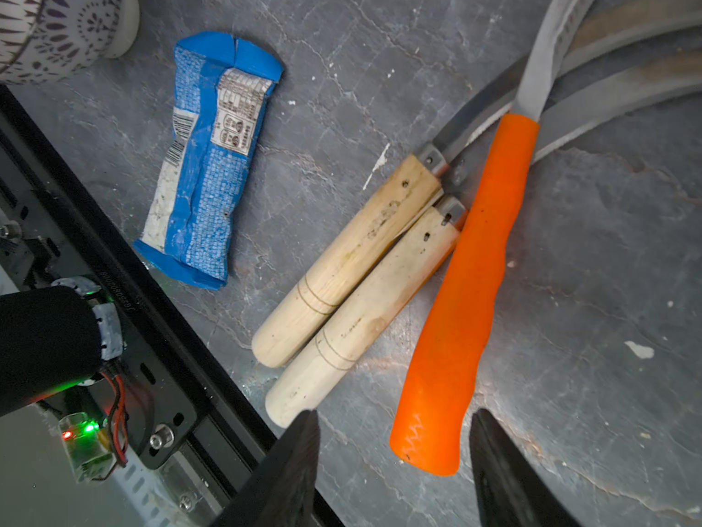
[request] Compute the distance along the gripper's forward axis from the finger tips to the orange handle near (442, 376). Measure in centimetres. Round it.
[reply] That'd be 3 cm.
[request] is the orange handle on the gripper's right side
Write 1 for yes and 0 for no.
[reply] 1
